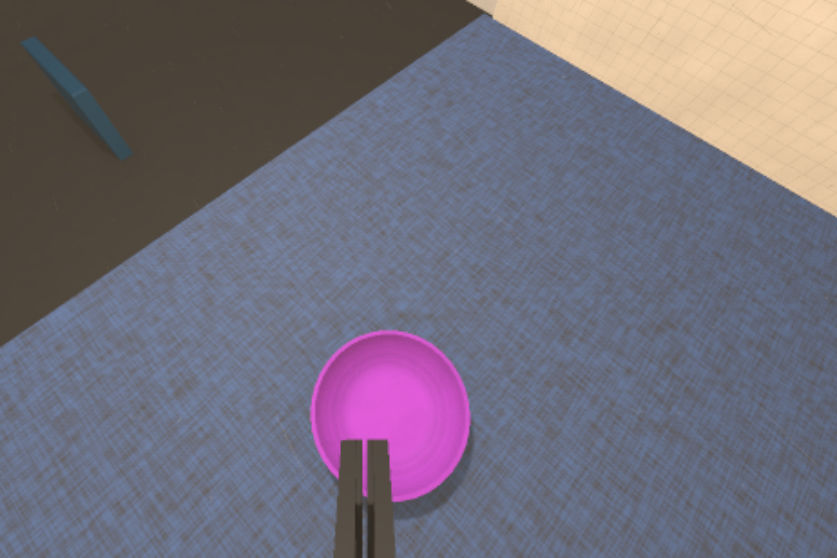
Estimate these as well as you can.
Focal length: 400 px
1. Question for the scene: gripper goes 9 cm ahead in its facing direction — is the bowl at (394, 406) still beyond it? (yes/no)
Yes.
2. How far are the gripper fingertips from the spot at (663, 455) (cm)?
30.6
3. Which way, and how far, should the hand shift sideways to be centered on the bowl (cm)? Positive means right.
2.1
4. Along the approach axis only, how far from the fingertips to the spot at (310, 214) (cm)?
29.0
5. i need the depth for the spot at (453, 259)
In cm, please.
36.8
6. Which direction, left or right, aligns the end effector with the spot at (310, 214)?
left
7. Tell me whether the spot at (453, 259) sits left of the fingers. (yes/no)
No.
